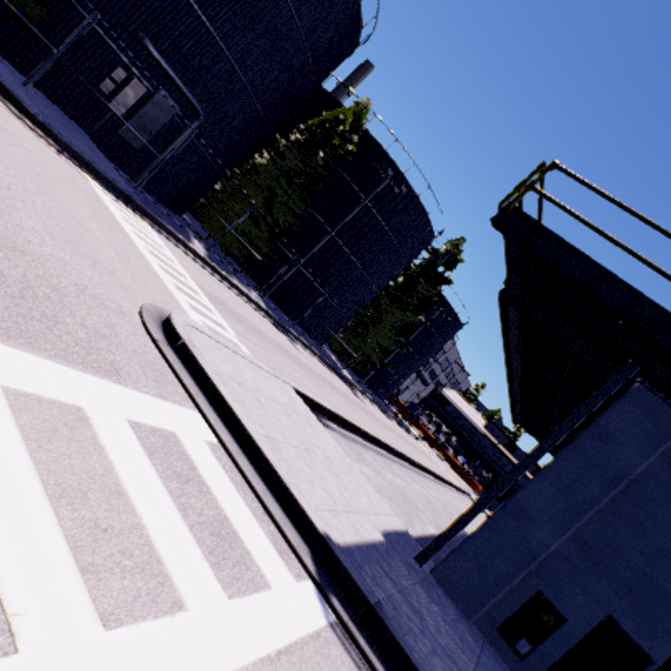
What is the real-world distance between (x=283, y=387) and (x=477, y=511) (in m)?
4.73

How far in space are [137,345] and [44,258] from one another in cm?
154

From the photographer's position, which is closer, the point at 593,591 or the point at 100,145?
the point at 593,591

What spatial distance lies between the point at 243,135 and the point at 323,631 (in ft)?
74.3

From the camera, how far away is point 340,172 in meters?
34.6

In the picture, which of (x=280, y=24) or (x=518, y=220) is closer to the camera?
(x=518, y=220)

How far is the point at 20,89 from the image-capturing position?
1341 cm

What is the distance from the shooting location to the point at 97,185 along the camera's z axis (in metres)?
13.6

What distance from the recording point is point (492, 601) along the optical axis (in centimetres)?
933

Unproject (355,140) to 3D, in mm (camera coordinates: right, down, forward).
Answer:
(1129, -11977, 32301)

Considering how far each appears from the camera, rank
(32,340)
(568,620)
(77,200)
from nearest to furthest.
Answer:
(32,340) → (568,620) → (77,200)

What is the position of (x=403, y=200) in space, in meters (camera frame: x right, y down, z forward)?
(4.56, -9.32, 36.62)

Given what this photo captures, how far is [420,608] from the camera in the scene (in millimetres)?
7425

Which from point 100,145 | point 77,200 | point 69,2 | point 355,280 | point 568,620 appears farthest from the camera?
point 355,280

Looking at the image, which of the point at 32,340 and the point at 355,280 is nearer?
the point at 32,340

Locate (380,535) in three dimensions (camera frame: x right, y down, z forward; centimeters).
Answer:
(68, 318, 875)

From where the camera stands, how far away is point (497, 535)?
378 inches

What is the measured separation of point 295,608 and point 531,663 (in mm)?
6084

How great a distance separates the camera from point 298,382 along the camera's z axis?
16.8 meters

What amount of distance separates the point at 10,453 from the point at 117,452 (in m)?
1.15

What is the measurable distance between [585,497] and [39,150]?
1251 centimetres

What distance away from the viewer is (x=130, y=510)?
12.8ft

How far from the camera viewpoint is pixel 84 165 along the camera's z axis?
45.0 ft
